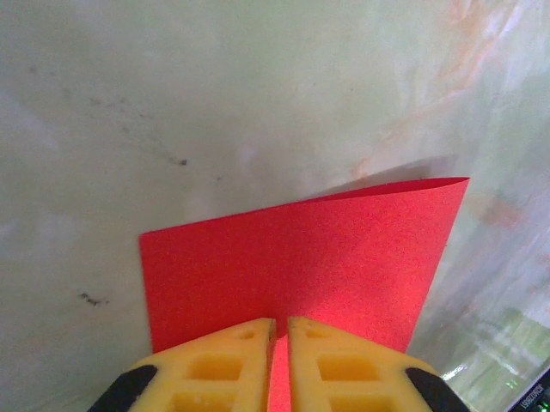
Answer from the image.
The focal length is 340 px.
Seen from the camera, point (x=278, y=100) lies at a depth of 2.6 inches.
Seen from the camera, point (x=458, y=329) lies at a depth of 6.9 inches.
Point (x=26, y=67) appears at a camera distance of 1.8 inches.
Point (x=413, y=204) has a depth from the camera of 4.0 inches.
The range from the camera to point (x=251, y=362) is 2.6 inches.
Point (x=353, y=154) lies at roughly 3.3 inches from the camera.
